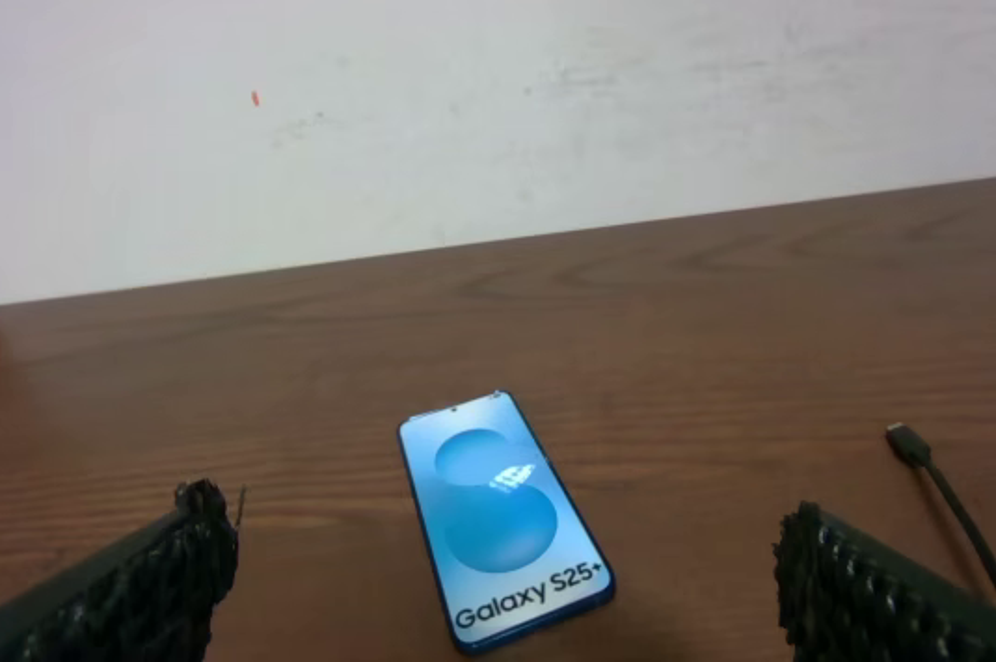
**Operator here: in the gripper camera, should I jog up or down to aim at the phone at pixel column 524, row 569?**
Down

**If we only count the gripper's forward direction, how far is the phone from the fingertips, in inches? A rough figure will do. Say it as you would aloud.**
Five inches

